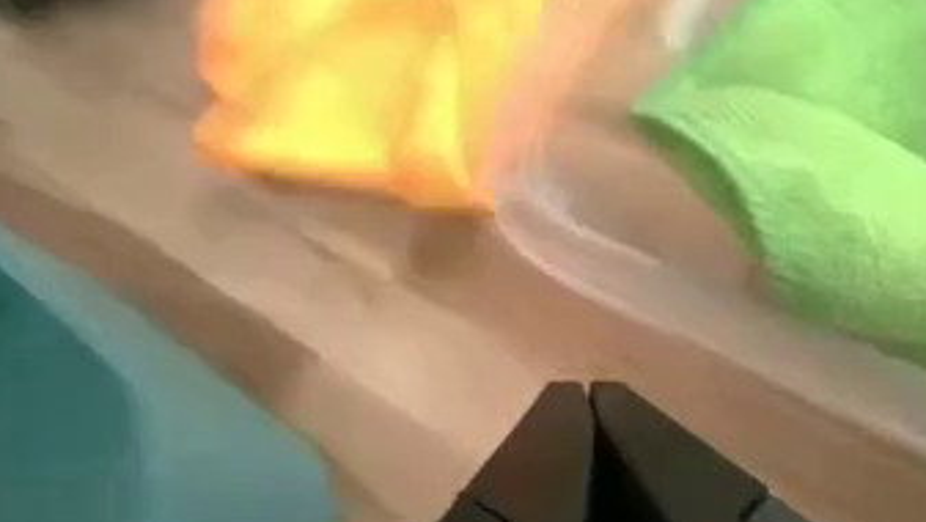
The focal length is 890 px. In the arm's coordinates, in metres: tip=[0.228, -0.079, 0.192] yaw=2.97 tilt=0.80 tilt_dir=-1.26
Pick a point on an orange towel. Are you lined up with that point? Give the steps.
Orange towel: at (375, 6)
Where the gripper would land if lowered vertically: (819, 519)
Error right in the image ≈ -0.176 m
Error up in the image ≈ 0.238 m
Image right, in the arm's axes = (cos(yaw), sin(yaw)) = (cos(2.97), sin(2.97)) = (-0.985, 0.171)
Image up, in the arm's axes = (-sin(yaw), cos(yaw)) = (-0.171, -0.985)
Move = error right × image right + error up × image up = -0.176 × (-0.985, 0.171) + 0.238 × (-0.171, -0.985) = (0.133, -0.265) m
New position = tip + move = (0.228, -0.079) + (0.133, -0.265) = (0.361, -0.344) m
Distance to move = √(0.133² + (-0.265)²) = 0.297 m
Lined up (within 0.02 m)? 0.297 ≥ 0.02, so no
